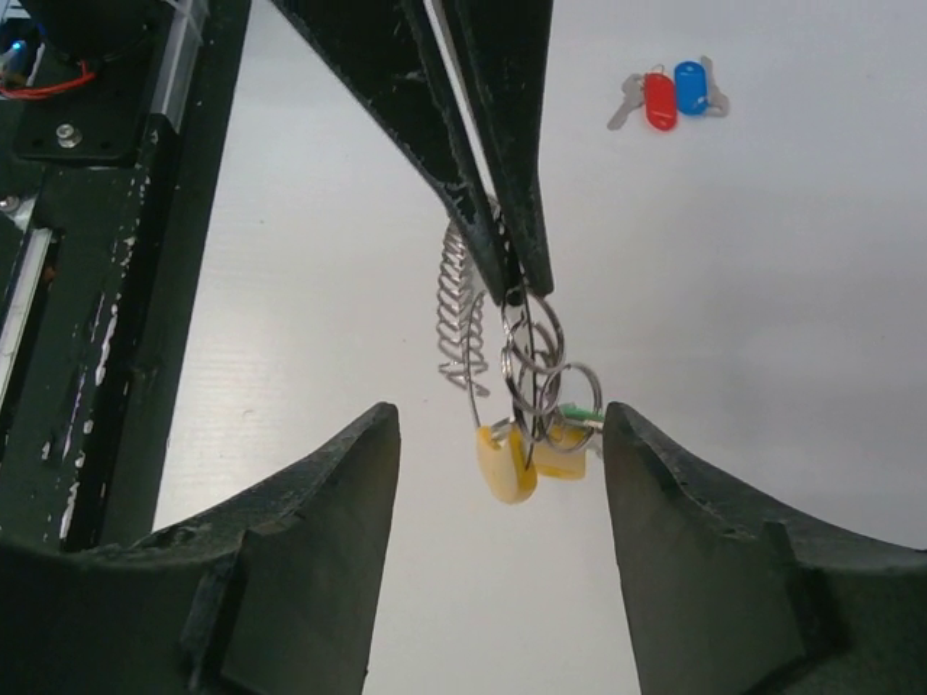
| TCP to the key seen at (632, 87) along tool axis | 33 cm |
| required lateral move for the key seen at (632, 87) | right |
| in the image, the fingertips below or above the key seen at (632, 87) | below |
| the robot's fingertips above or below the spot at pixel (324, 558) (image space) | above |
